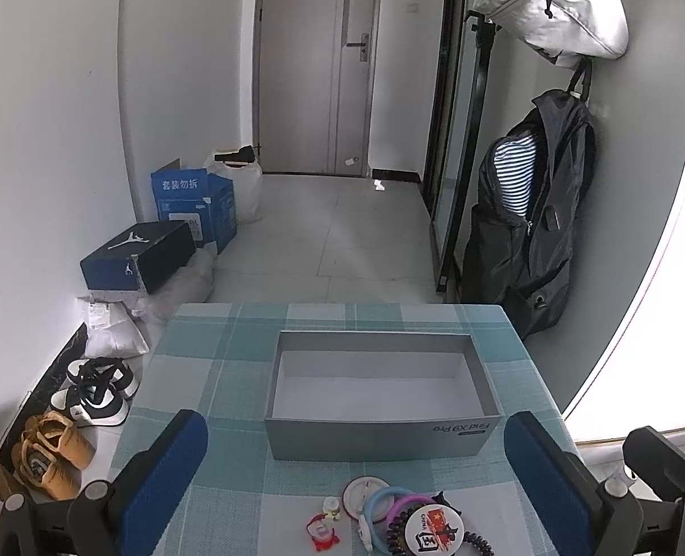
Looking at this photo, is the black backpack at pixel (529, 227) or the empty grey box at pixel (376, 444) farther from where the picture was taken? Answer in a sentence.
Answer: The more distant is the black backpack.
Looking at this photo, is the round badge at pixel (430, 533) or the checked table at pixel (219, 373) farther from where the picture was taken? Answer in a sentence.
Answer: The more distant is the checked table.
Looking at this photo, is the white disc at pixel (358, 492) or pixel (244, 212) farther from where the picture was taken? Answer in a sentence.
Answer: The more distant is pixel (244, 212).
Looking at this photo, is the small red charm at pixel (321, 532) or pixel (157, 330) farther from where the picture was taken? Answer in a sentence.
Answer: The more distant is pixel (157, 330).
